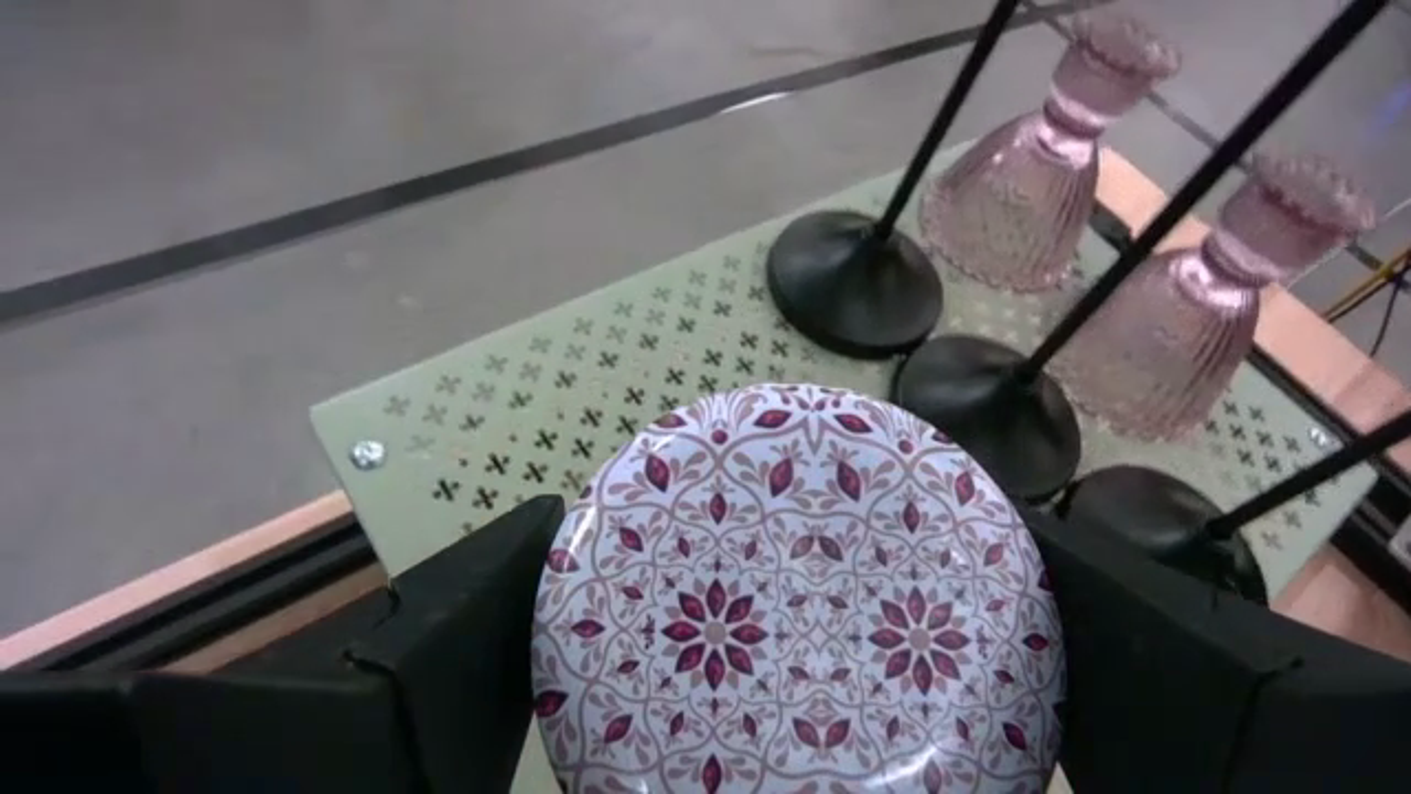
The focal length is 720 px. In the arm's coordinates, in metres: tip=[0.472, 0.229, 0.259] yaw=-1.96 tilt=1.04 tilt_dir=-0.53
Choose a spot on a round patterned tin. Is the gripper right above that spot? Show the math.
Round patterned tin: pixel (799, 594)
Spot straight below the gripper: (777, 527)
Error right in the image: about -0.005 m (as if seen from straight overhead; perspective puts the point's pixel right of the landing spot)
Error up in the image: about -0.020 m
Image right, in the arm's axes = (cos(yaw), sin(yaw)) = (cos(-1.96), sin(-1.96)) = (-0.379, -0.925)
Image up, in the arm's axes = (-sin(yaw), cos(yaw)) = (0.925, -0.379)
Move = error right * image right + error up * image up = -0.005 * (-0.379, -0.925) + (-0.020) * (0.925, -0.379) = (-0.017, 0.012) m
Target = tip + move = (0.472, 0.229) + (-0.017, 0.012) = (0.455, 0.241) m
Distance to move = sqrt((-0.017)^2 + 0.012^2) = 0.021 m
Lined up (within 0.02 m)? 0.021 >= 0.02, so no
